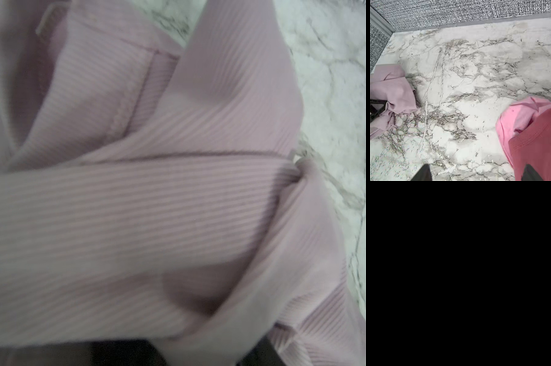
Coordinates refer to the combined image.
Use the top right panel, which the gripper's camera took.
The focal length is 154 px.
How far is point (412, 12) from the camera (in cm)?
60.7
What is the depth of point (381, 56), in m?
0.659
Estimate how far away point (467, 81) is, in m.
0.416
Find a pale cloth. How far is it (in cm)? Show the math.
Position in the image: (392, 89)
Edge pixels: (378, 64), (393, 125)
Span in the image = √((393 − 378)² + (125 − 64)²) = 63 px
Actual span ≈ 19.7 cm
Depth = focal length × actual span ÷ span in the image = 154 × 19.7 ÷ 63 = 48.2 cm
